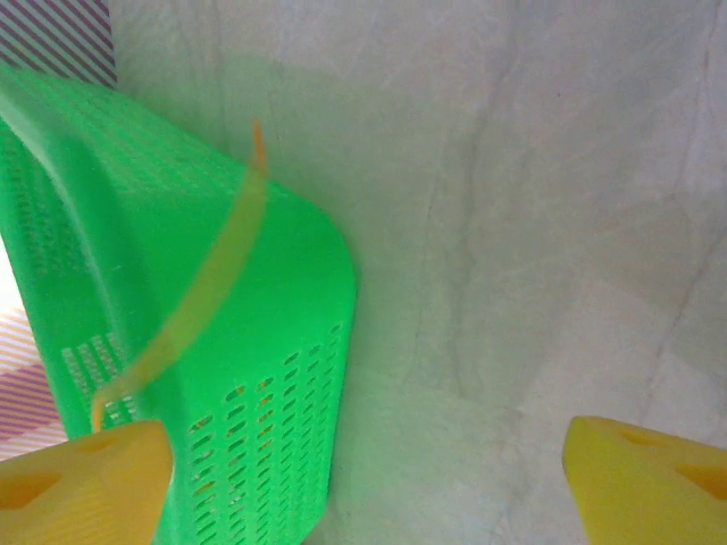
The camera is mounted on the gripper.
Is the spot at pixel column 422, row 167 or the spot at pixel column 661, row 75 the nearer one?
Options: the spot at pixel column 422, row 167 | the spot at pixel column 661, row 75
the spot at pixel column 661, row 75

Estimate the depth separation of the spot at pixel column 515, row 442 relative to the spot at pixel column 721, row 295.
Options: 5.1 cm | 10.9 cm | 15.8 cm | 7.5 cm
5.1 cm

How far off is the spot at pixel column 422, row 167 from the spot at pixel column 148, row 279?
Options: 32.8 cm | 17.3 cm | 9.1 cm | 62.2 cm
9.1 cm

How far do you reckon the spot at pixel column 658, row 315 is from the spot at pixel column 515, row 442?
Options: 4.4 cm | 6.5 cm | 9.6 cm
6.5 cm

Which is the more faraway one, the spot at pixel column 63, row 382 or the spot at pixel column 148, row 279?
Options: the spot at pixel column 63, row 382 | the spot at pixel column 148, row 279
the spot at pixel column 63, row 382

